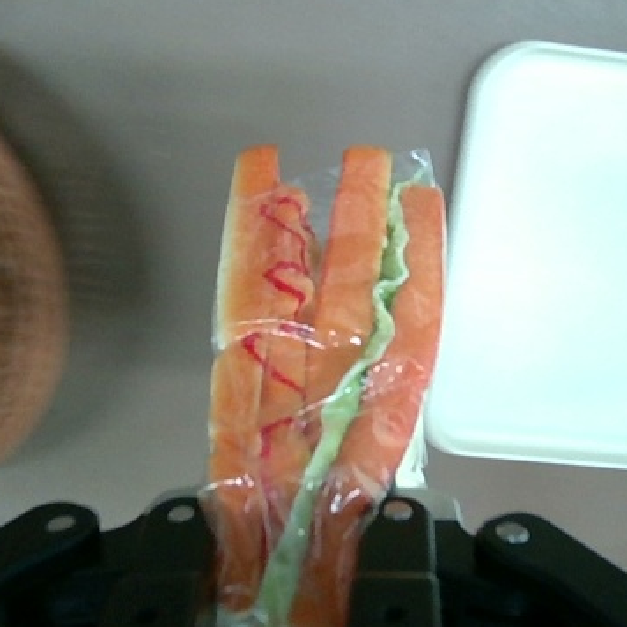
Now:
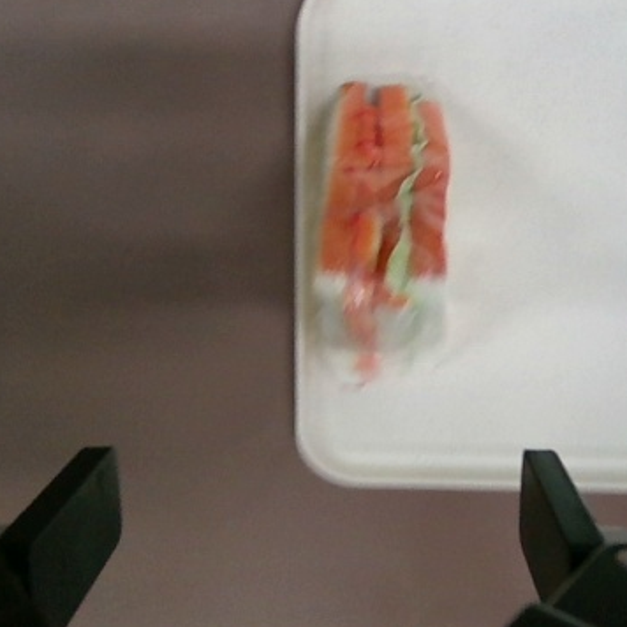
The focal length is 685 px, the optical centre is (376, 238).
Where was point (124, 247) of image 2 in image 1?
hidden
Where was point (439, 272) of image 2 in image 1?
moved
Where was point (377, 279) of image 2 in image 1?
moved
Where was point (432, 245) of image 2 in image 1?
moved
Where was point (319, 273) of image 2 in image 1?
moved
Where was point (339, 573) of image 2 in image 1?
hidden
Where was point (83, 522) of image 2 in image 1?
on the gripper
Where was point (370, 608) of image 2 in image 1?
hidden
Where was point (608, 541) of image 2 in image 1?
on the gripper
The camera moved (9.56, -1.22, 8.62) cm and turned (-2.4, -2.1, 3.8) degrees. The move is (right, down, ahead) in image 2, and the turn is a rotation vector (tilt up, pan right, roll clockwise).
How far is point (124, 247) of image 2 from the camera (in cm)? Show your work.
Match in image 1: hidden, so can't triangulate
Depth by eye ≈ 33.4 cm
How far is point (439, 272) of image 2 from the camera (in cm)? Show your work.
Match in image 1: it moved, so can't triangulate
Depth by eye ≈ 24.8 cm
